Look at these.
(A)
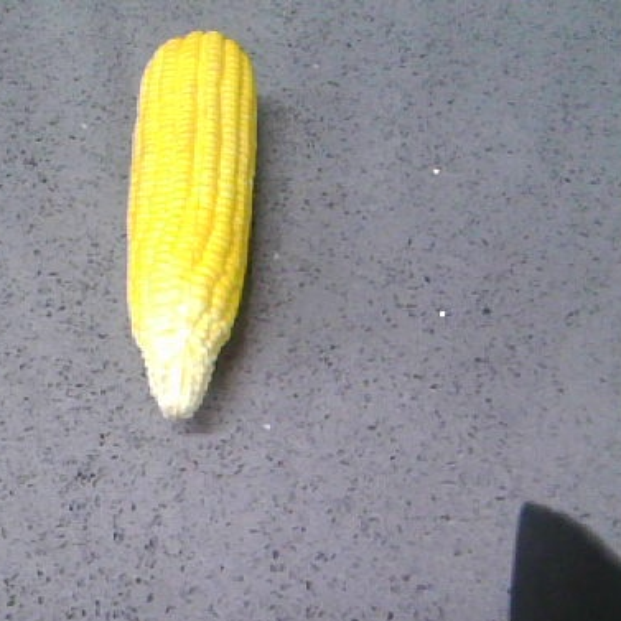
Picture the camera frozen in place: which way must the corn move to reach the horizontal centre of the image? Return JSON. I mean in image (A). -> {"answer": "right"}
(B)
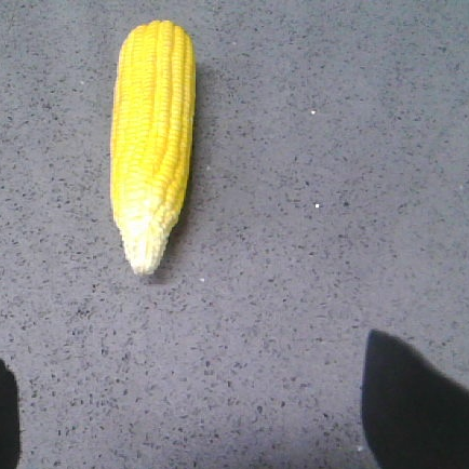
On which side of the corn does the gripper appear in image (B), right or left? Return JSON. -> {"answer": "right"}
